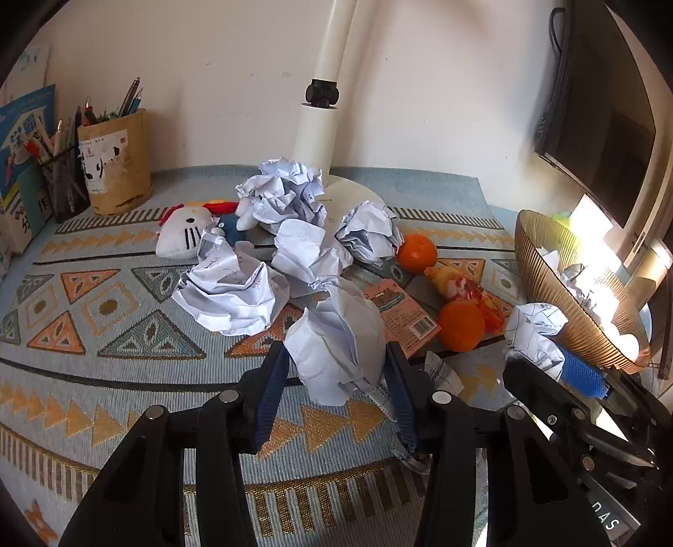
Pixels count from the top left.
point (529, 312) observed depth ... 4 in
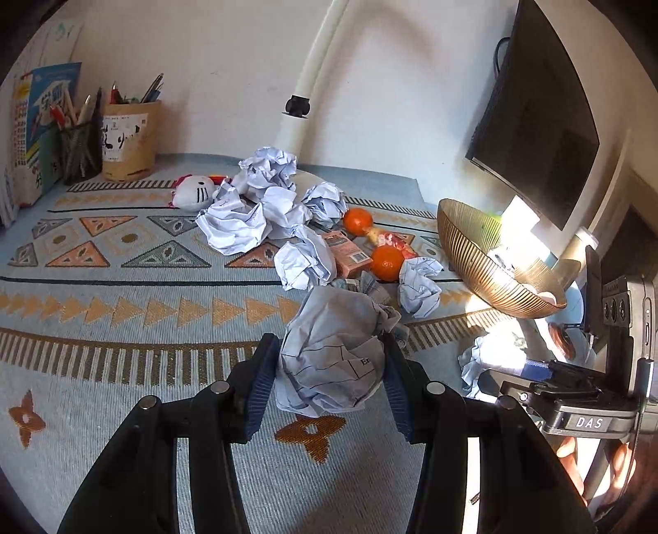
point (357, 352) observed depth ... 4 in
